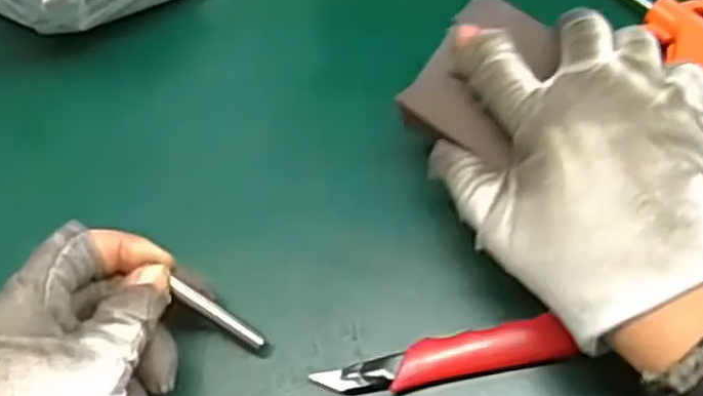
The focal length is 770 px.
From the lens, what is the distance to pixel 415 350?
32.6cm

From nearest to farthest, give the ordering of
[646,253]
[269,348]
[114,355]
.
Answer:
[646,253] < [114,355] < [269,348]

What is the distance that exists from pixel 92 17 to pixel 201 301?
0.174 meters

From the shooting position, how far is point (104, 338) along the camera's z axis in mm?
302

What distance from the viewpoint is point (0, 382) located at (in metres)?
0.285

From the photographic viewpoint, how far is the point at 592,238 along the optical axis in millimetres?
269

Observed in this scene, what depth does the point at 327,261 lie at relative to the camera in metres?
0.373

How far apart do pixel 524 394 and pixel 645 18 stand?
0.205 m

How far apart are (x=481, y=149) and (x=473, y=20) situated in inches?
2.57

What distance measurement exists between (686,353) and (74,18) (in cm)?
32.8

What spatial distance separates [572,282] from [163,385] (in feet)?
0.542

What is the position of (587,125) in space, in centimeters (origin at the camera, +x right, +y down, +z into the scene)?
(8.8, -2.7, 27.8)

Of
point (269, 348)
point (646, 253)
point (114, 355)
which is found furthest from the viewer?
point (269, 348)

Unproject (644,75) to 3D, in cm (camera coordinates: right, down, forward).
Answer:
(11.3, -4.7, 28.6)

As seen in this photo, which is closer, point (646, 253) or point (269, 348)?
point (646, 253)

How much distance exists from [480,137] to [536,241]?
0.184 feet

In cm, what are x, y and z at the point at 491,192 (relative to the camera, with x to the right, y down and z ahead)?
(5.6, -0.3, 30.2)

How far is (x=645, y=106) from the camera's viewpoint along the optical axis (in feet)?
0.917

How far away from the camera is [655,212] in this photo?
0.875 feet

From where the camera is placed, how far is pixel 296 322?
352mm

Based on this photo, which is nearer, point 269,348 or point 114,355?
point 114,355

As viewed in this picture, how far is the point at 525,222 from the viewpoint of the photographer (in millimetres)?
285
